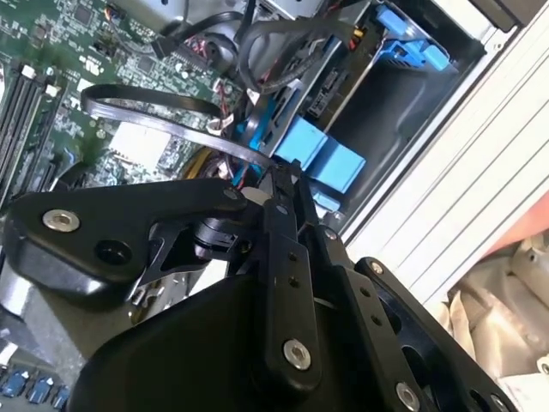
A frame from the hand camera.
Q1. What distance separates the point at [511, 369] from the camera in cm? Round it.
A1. 51

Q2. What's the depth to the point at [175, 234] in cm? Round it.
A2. 9

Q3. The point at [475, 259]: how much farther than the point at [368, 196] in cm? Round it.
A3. 24

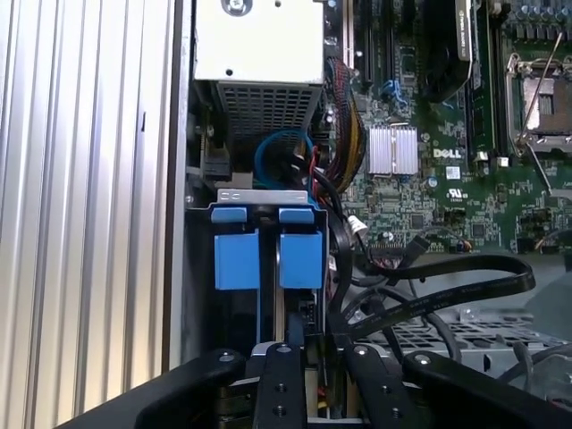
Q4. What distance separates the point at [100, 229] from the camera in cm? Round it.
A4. 32

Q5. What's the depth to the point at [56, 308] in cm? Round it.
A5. 31

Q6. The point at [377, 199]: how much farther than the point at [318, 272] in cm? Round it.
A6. 14

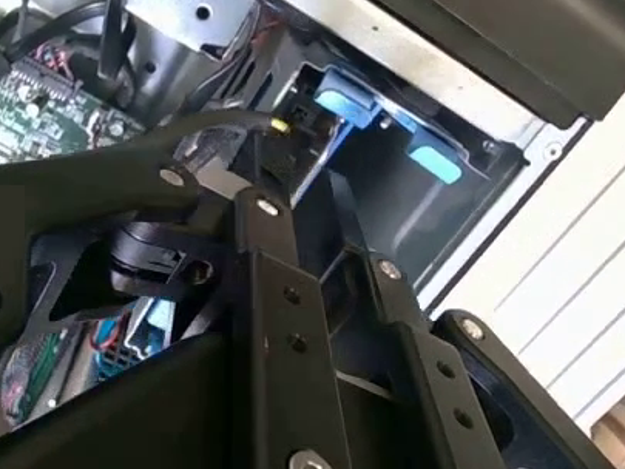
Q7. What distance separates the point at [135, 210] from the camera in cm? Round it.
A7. 10

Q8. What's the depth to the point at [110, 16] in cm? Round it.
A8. 20

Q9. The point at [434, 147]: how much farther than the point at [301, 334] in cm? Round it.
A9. 9

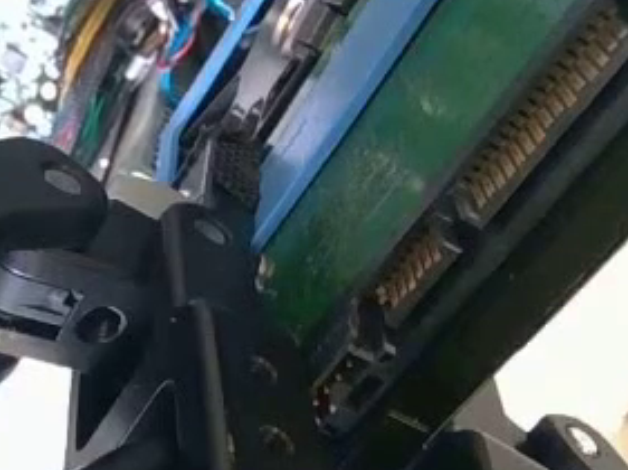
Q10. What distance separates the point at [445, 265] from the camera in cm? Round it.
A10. 10

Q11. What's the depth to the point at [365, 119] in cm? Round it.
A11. 13

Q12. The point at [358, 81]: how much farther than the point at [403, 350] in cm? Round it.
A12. 2

